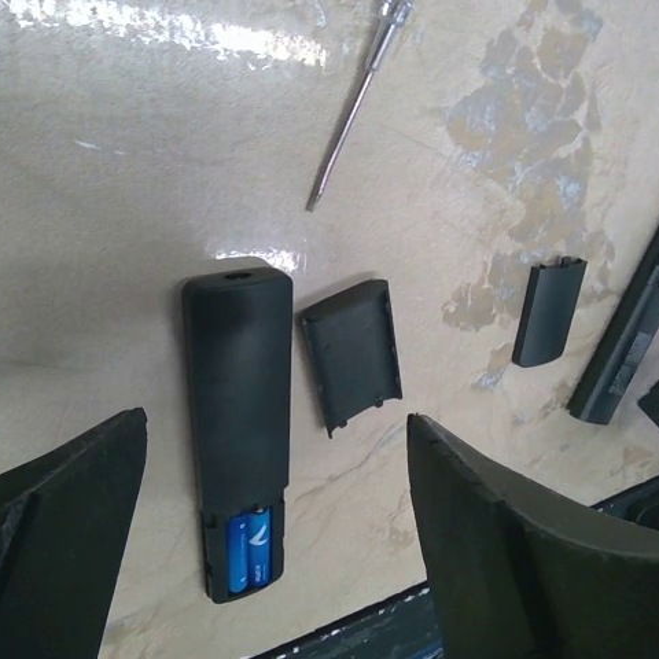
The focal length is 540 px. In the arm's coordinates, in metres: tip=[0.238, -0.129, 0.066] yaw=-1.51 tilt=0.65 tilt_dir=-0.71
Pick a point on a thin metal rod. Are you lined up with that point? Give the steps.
Thin metal rod: at (345, 124)
Going straight down, the gripper lands at: (219, 362)
Gap right in the image ~ 0.053 m
Gap up in the image ~ 0.076 m
Image right, in the arm's axes = (cos(yaw), sin(yaw)) = (cos(-1.51), sin(-1.51)) = (0.061, -0.998)
Image up, in the arm's axes = (-sin(yaw), cos(yaw)) = (0.998, 0.061)
Move = gap right * image right + gap up * image up = 0.053 * (0.061, -0.998) + 0.076 * (0.998, 0.061) = (0.079, -0.048) m
New position = tip + move = (0.238, -0.129) + (0.079, -0.048) = (0.317, -0.177) m
Length of the move = sqrt(0.079**2 + (-0.048)**2) = 0.092 m
Lined up (within 0.02 m)? 0.092 >= 0.02, so no
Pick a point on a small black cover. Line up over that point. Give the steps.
Small black cover: at (348, 328)
Going straight down, the gripper lands at: (219, 362)
Gap right in the image ~ 0.057 m
Gap up in the image ~ 0.000 m
Image right, in the arm's axes = (cos(yaw), sin(yaw)) = (cos(-1.51), sin(-1.51)) = (0.061, -0.998)
Image up, in the arm's axes = (-sin(yaw), cos(yaw)) = (0.998, 0.061)
Move = gap right * image right + gap up * image up = 0.057 * (0.061, -0.998) + 0.000 * (0.998, 0.061) = (0.003, -0.057) m
New position = tip + move = (0.238, -0.129) + (0.003, -0.057) = (0.241, -0.186) m
Length of the move = sqrt(0.003**2 + (-0.057)**2) = 0.057 m
Lined up before moving (within 0.02 m)? 0.057 >= 0.02, so no
